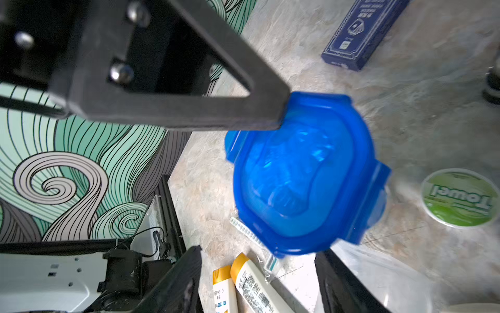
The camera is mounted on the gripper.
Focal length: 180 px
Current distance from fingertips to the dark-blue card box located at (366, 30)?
28.1 centimetres
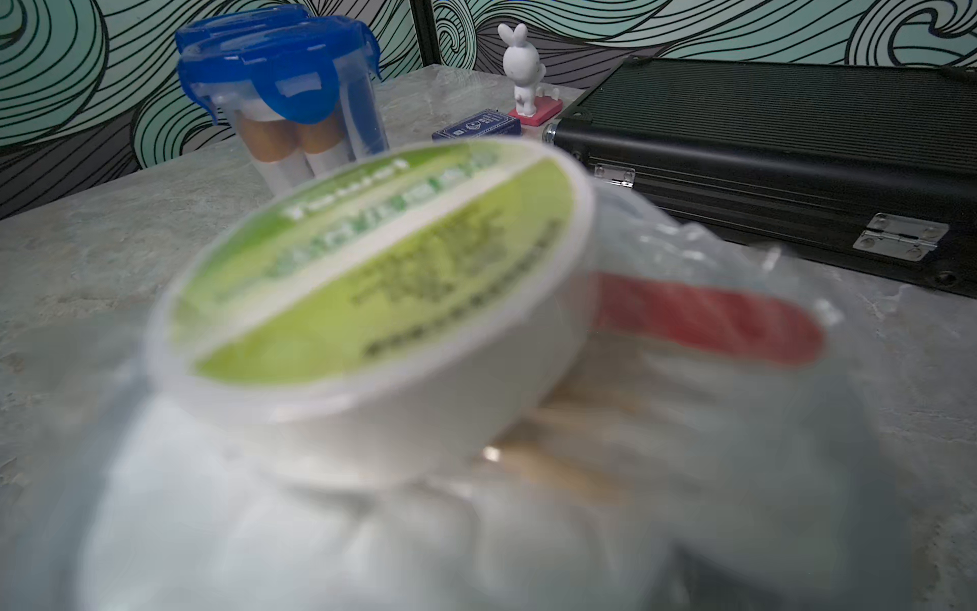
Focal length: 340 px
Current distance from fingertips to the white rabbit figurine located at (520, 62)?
43.3 centimetres
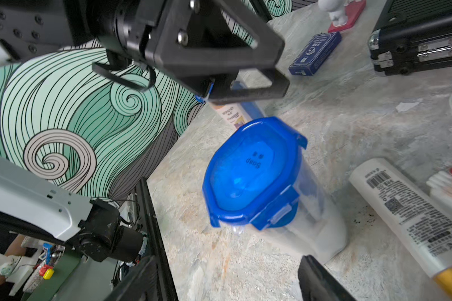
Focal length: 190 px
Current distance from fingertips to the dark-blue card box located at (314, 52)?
42.3 centimetres
